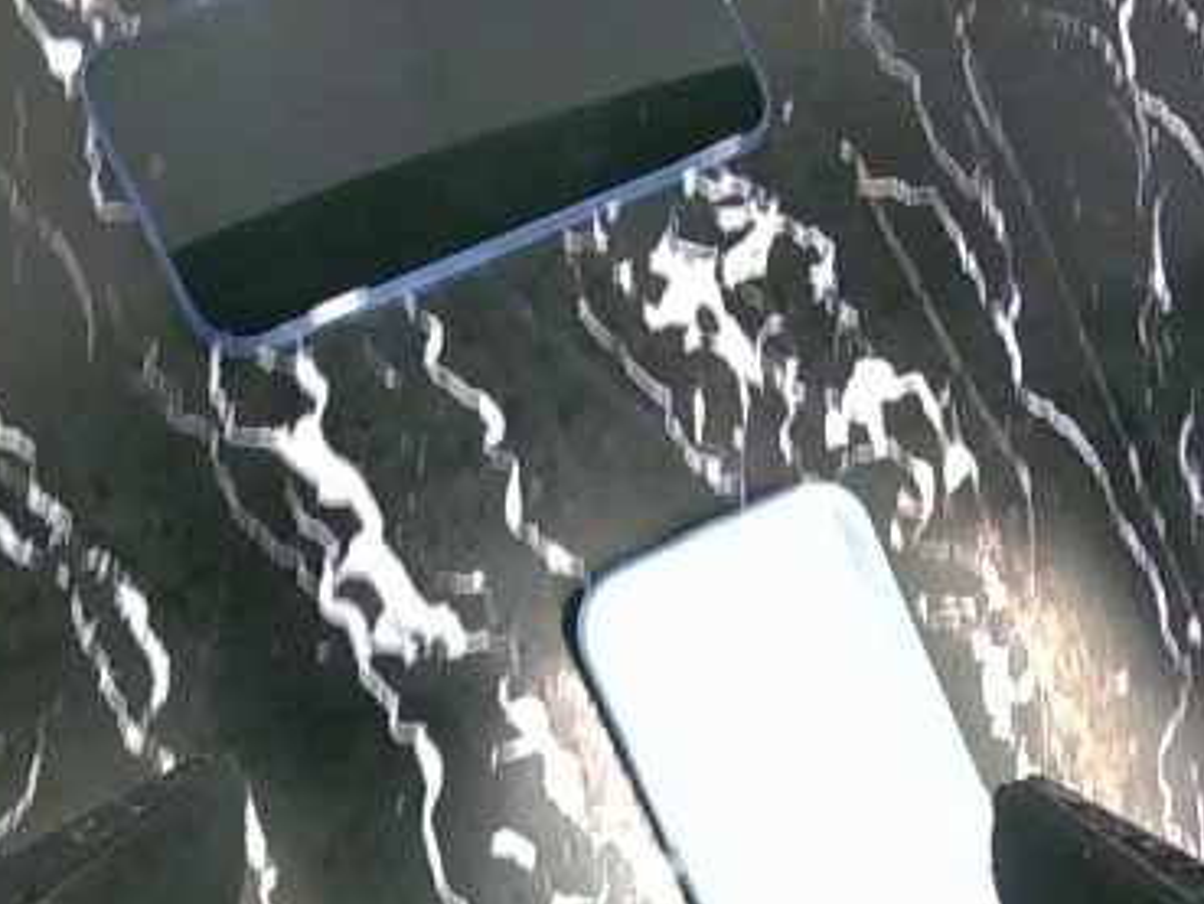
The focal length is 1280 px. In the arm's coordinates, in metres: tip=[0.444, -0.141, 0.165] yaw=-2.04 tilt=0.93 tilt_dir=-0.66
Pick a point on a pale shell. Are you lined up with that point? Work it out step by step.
Pale shell: pixel (807, 788)
Spot straight below the gripper: (470, 744)
Gap right in the image ~ 0.083 m
Gap up in the image ~ -0.011 m
Image right, in the arm's axes = (cos(yaw), sin(yaw)) = (cos(-2.04), sin(-2.04)) = (-0.452, -0.892)
Image up, in the arm's axes = (-sin(yaw), cos(yaw)) = (0.892, -0.452)
Move = gap right * image right + gap up * image up = 0.083 * (-0.452, -0.892) + (-0.011) * (0.892, -0.452) = (-0.047, -0.069) m
New position = tip + move = (0.444, -0.141) + (-0.047, -0.069) = (0.397, -0.210) m
Distance to move = sqrt((-0.047)**2 + (-0.069)**2) = 0.083 m
Lined up (within 0.02 m)? 0.083 >= 0.02, so no
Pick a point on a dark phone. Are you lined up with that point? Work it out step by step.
Dark phone: pixel (429, 102)
Spot straight below the gripper: (470, 744)
Gap right in the image ~ -0.013 m
Gap up in the image ~ 0.145 m
Image right, in the arm's axes = (cos(yaw), sin(yaw)) = (cos(-2.04), sin(-2.04)) = (-0.452, -0.892)
Image up, in the arm's axes = (-sin(yaw), cos(yaw)) = (0.892, -0.452)
Move = gap right * image right + gap up * image up = -0.013 * (-0.452, -0.892) + 0.145 * (0.892, -0.452) = (0.135, -0.054) m
New position = tip + move = (0.444, -0.141) + (0.135, -0.054) = (0.579, -0.195) m
Distance to move = sqrt(0.135**2 + (-0.054)**2) = 0.145 m
Lined up (within 0.02 m)? 0.145 >= 0.02, so no
